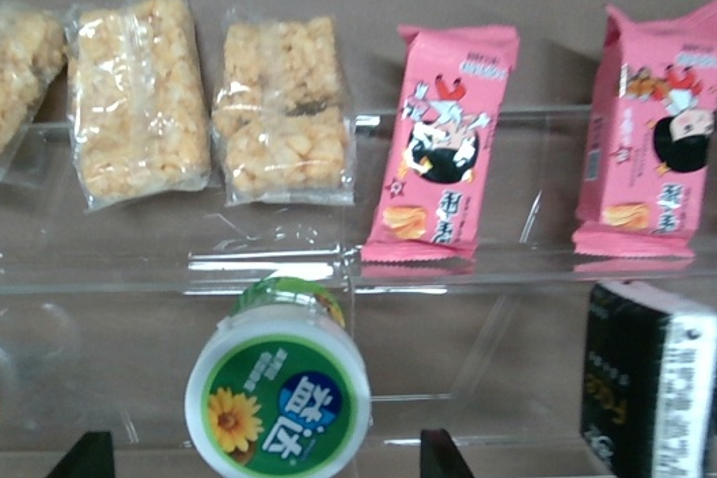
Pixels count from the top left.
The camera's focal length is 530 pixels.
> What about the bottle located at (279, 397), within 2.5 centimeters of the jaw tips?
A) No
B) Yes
B)
